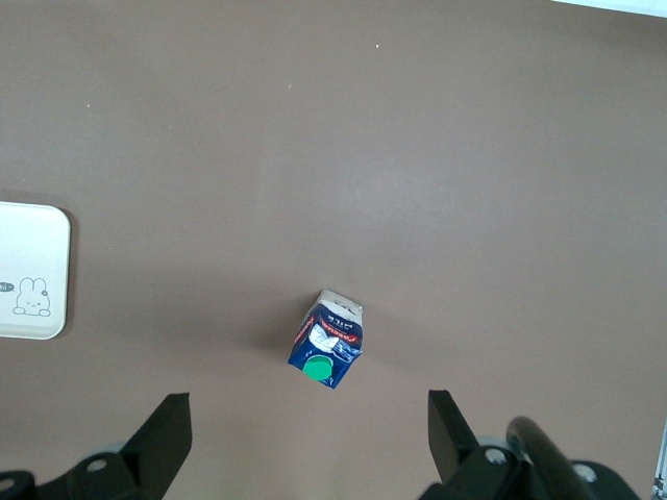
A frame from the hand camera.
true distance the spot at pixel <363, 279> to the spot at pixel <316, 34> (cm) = 40.7
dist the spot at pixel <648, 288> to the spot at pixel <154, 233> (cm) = 84.7
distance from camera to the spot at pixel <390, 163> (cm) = 66.6
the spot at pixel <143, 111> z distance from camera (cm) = 65.0
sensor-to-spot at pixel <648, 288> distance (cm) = 69.3
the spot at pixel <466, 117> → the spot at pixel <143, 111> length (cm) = 52.9
